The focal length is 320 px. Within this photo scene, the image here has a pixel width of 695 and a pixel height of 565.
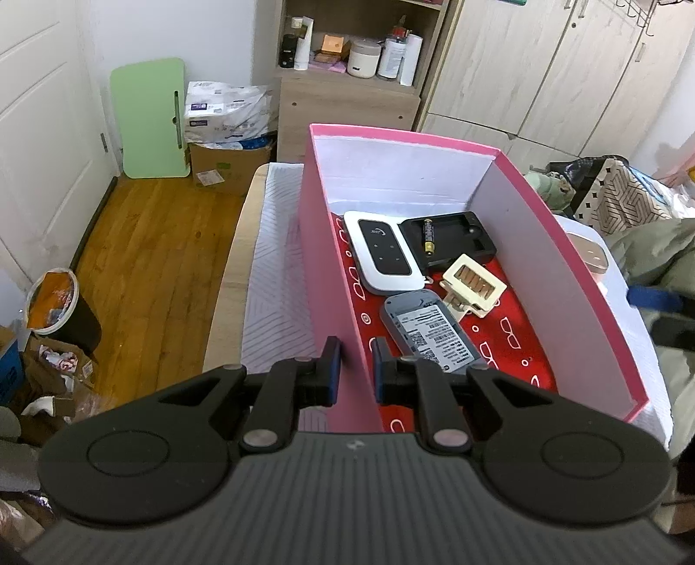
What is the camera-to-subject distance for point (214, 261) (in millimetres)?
1111

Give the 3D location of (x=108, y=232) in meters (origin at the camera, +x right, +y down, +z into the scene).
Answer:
(-1.048, -0.158, 1.087)

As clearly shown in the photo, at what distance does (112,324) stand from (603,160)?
1.660 meters

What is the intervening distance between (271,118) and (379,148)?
100.1cm

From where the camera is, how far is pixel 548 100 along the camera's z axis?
910mm

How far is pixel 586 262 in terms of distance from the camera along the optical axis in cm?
33.4

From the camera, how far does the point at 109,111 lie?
3.377 feet

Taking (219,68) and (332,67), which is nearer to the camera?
(332,67)

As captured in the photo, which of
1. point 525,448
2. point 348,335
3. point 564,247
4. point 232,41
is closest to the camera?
point 525,448

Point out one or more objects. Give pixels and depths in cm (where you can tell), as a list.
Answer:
- cream plastic clip (476, 285): 28.7 cm
- pink box (330, 270)
- round pinkish case (591, 257): 34.8 cm
- battery (428, 236): 31.5 cm
- white cloth (278, 278): 28.3 cm
- black tray (452, 239): 32.3 cm

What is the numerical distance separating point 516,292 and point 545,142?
109.0 centimetres

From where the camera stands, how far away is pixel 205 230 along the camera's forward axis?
3.896 ft

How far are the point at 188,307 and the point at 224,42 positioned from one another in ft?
3.375

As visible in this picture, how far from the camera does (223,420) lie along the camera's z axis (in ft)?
0.231

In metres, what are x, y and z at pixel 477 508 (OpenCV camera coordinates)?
(0.020, 0.039, 0.039)

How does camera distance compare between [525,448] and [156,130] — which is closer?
[525,448]

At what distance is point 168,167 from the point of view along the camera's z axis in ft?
4.233

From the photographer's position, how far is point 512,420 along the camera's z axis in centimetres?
6.1
